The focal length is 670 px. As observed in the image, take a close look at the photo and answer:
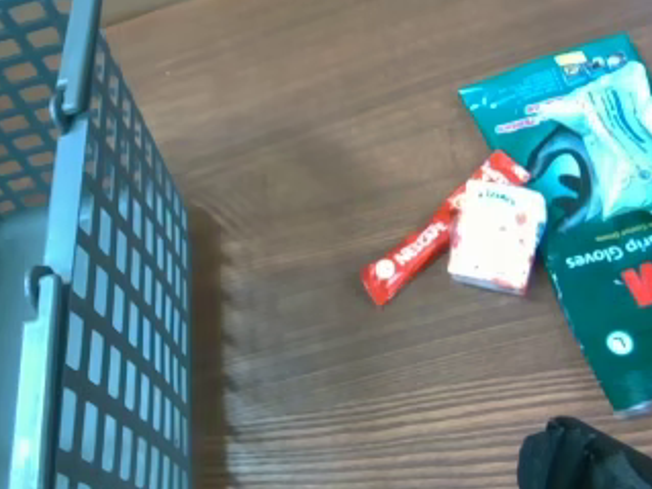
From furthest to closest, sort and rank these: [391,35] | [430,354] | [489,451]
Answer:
[391,35]
[430,354]
[489,451]

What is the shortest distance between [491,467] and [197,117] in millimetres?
418

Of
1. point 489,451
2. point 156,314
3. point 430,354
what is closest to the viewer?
point 156,314

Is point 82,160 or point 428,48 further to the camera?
point 428,48

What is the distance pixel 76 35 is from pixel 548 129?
1.214ft

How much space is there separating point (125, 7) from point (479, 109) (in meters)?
0.437

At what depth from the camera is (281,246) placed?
1.878 ft

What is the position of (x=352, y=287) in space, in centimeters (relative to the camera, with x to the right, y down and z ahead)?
(1.9, 3.4, 54.1)

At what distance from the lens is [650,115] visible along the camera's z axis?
20.50 inches

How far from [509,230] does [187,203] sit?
28.6 centimetres

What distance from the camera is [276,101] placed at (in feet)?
2.138

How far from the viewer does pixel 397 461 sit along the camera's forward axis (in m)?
0.473

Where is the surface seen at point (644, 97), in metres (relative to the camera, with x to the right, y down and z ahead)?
(0.233, -0.110, 0.528)

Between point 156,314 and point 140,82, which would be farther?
point 140,82

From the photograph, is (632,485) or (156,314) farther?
(156,314)

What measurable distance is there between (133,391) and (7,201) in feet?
1.116

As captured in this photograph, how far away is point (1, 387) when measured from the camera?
0.540m

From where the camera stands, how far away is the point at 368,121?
24.25 inches

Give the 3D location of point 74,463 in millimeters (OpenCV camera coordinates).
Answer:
(-110, 96, 280)

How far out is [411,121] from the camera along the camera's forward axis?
0.606 m

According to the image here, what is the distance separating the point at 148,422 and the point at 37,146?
0.959 ft

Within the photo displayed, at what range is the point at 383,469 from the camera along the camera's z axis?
47.3cm

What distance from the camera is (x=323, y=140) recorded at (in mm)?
617
